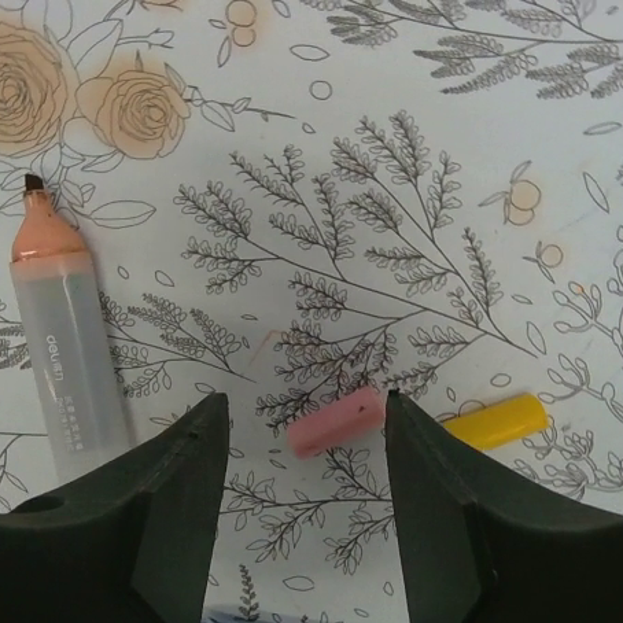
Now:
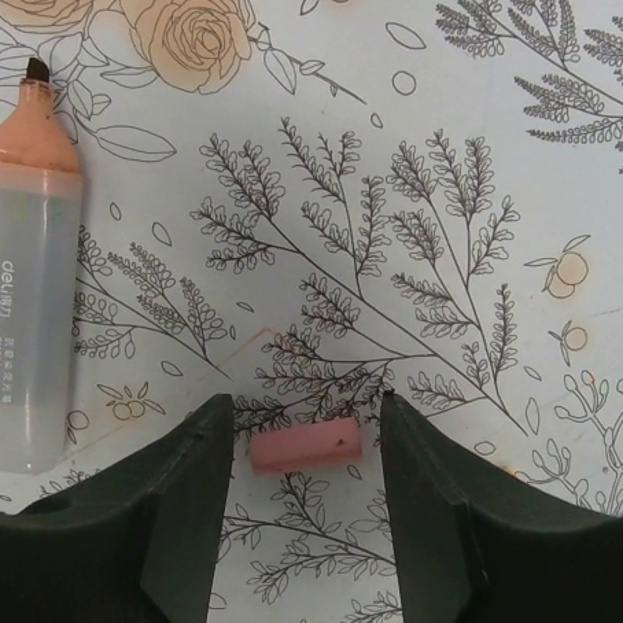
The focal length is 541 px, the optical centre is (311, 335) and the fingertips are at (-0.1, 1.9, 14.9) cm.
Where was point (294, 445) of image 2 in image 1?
[324, 424]
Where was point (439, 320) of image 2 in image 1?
[419, 278]
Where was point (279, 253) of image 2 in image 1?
[262, 264]
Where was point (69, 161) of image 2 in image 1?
[75, 243]
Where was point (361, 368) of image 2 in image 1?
[364, 340]
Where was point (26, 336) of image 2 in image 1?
[80, 391]
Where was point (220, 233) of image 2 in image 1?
[210, 263]
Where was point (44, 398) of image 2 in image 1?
[109, 438]
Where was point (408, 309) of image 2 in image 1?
[388, 277]
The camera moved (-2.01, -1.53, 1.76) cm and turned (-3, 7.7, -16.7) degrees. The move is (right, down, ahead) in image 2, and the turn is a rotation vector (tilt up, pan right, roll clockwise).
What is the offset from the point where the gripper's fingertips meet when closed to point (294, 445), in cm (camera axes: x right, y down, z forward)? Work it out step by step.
Match in image 1: (324, 424)
Lens distortion: small
Corrected for the turn = (324, 424) rotated by (3, -7.7, 16.7) degrees = (230, 386)
Shift in x = 230 - 294 = -64 px
Pixels from centre = 230 - 311 = -81 px
Depth = (focal length · move right - pixels from centre · move ahead) / shift = (541 · (-2.01) - (-81) · 1.76) / (-64) = (-1087.41 - (-142.56)) / (-64) = -944.85 / (-64) = 14.8 cm
Right of the camera = (x - centre x) · depth / focal length = (294 - 311) · 14.8 / 541 = -0.5 cm
Down from the camera = (y - centre y) · depth / focal length = (445 - 335) · 14.8 / 541 = 3.0 cm
Offset = (right, down, depth) - fingertips = (-0.5, 3.0, 14.8) - (-0.1, 1.9, 14.9) = (-0.4, 1.1, -0.1) cm
Between the fingers? yes
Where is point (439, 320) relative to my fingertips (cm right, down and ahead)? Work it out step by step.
Match in image 1: (419, 278)
Lens distortion: small
Corrected for the turn = (419, 278) rotated by (3, -7.7, 16.7) degrees = (362, 274)
Shift in x = 362 - 439 = -77 px
Pixels from centre = 362 - 311 = 51 px
Depth = (focal length · move right - pixels from centre · move ahead) / shift = (541 · (-2.01) - 51 · 1.76) / (-77) = (-1087.41 - 89.76) / (-77) = -1177.17 / (-77) = 15.3 cm
Right of the camera = (x - centre x) · depth / focal length = (439 - 311) · 15.3 / 541 = 3.6 cm
Down from the camera = (y - centre y) · depth / focal length = (320 - 335) · 15.3 / 541 = -0.4 cm
Offset = (right, down, depth) - fingertips = (3.6, -0.4, 15.3) - (-0.1, 1.9, 14.9) = (3.7, -2.3, 0.4) cm
Between the fingers? no
